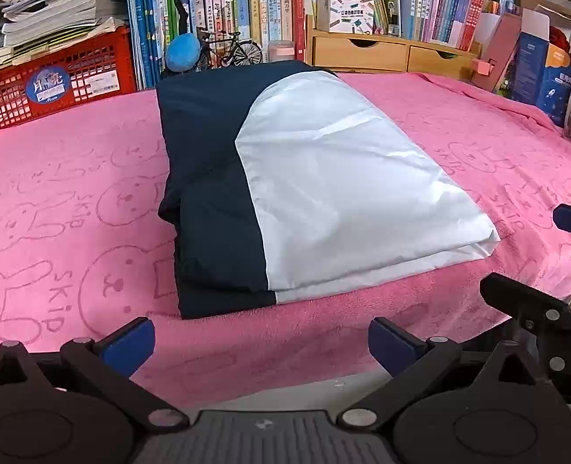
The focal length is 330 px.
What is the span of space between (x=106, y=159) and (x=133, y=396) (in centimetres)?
33.2

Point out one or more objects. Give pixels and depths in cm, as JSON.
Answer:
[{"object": "red crate", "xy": [57, 78], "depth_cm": 46.9}, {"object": "pink bunny-print towel", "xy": [35, 219], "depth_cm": 24.4}, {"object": "toy bicycle", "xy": [238, 49], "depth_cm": 58.9}]

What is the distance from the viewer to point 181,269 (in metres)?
0.171

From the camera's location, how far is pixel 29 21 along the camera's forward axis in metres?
0.349

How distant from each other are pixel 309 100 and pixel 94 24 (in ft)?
1.364

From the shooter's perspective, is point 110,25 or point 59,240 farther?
point 110,25

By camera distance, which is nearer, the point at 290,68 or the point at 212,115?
the point at 212,115

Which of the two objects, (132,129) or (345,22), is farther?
(345,22)

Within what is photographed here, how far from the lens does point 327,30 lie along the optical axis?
58.5 cm

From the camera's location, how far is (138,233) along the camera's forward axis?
23.3 centimetres

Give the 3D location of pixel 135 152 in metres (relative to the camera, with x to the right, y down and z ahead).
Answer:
(-0.166, -0.090, 0.334)

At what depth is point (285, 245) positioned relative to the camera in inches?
7.72

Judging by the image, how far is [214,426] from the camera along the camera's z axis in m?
0.055

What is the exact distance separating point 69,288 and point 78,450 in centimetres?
18.6

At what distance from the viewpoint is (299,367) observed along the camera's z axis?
0.172 metres

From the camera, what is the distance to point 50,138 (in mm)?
388

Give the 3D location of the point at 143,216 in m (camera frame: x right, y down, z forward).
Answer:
(-0.114, -0.013, 0.248)

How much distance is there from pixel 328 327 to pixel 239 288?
0.184 feet
